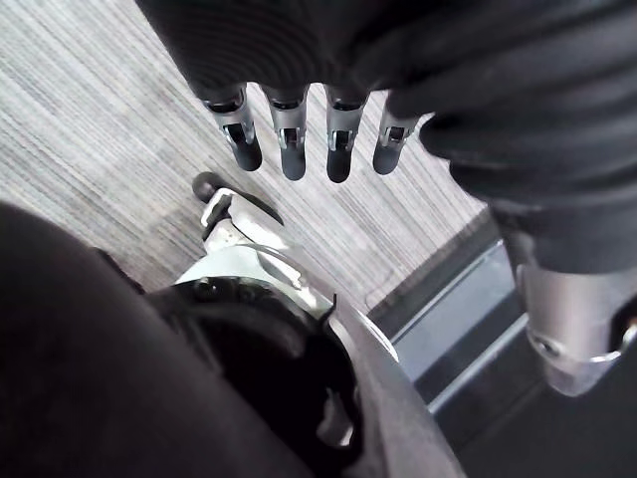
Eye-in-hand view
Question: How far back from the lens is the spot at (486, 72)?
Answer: about 0.054 m

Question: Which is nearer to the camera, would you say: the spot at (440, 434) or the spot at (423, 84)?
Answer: the spot at (423, 84)

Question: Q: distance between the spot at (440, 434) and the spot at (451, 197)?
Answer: about 0.605 m

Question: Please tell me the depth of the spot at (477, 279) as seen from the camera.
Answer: about 0.577 m

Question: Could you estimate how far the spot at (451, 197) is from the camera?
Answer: about 0.657 m

